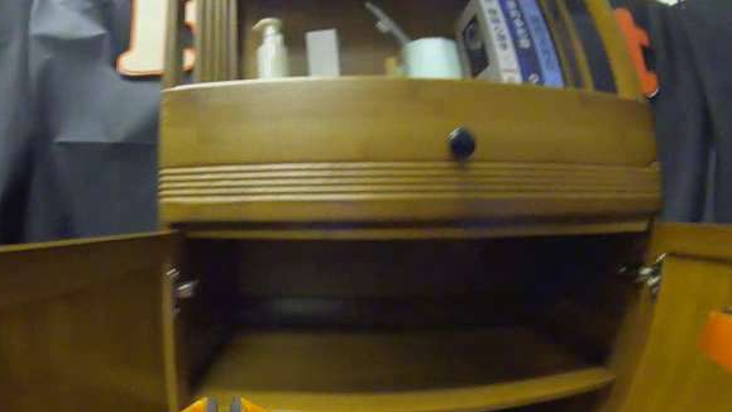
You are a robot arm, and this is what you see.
Operator: Compute the norm of the vector from the bottle at (x=273, y=48) to the dark knob at (x=463, y=143).
A: 15cm B: 29cm
Robot: B
Operator: Estimate how far from the lens the dark knob at (x=463, y=143) is.
A: 15cm B: 32cm
Robot: B
Operator: Report the depth value at the bottle at (x=273, y=48).
A: 24cm B: 12cm C: 47cm
Robot: C
Operator: So how far is the surface at (x=388, y=124) from the wooden shoe cabinet at (x=410, y=162)?
A: 2cm B: 1cm C: 4cm
Robot: C
Operator: If you stretched a string from the surface at (x=518, y=192) straight to the surface at (x=41, y=220), how long would it be?
A: 22cm B: 40cm C: 12cm D: 71cm
Robot: D
Operator: Is the wooden shoe cabinet at (x=410, y=162) out past 70cm from the camera?
A: No B: Yes
Robot: A
Operator: Do you think the surface at (x=345, y=97) or the surface at (x=286, y=319) is closer to the camera?
A: the surface at (x=286, y=319) B: the surface at (x=345, y=97)
Robot: B
Operator: Estimate how far from the lens the surface at (x=518, y=192) is.
A: 34cm B: 55cm C: 91cm
Robot: A
